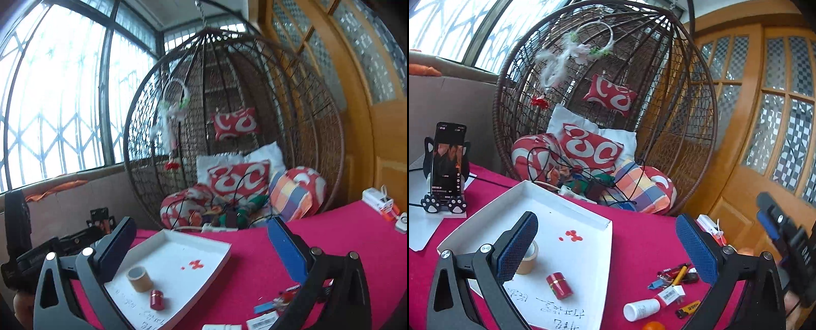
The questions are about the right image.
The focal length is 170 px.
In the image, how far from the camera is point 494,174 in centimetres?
39.3

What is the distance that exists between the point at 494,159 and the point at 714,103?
1.242m

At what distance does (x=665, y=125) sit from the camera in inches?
42.93

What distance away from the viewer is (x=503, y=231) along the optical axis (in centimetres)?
25.4

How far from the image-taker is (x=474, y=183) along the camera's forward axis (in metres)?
0.313

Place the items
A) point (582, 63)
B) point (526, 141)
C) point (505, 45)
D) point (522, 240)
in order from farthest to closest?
point (505, 45), point (582, 63), point (526, 141), point (522, 240)

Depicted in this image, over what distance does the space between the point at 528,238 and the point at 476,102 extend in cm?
69.8

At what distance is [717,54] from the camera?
0.888 metres

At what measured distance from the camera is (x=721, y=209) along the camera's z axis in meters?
0.694

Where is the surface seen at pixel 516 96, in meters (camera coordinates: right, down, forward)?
(-0.389, -0.285, 0.559)

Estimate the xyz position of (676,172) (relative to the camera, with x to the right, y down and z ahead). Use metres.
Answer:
(0.351, 0.041, 0.863)

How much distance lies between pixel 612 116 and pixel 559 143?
47.5 cm

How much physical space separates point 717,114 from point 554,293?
0.913 meters

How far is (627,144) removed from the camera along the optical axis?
1.048 m

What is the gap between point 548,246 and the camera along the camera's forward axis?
0.926 ft

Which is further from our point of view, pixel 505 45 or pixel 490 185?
pixel 505 45

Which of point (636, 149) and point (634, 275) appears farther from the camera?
point (636, 149)

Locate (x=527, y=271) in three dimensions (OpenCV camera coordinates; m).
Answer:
(-0.133, 0.168, 0.198)

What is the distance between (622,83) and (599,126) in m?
0.342

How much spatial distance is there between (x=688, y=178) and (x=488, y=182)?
83.4 centimetres

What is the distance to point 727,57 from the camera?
790 millimetres

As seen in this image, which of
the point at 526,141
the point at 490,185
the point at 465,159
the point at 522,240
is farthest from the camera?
the point at 526,141

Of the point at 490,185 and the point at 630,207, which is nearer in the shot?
the point at 490,185
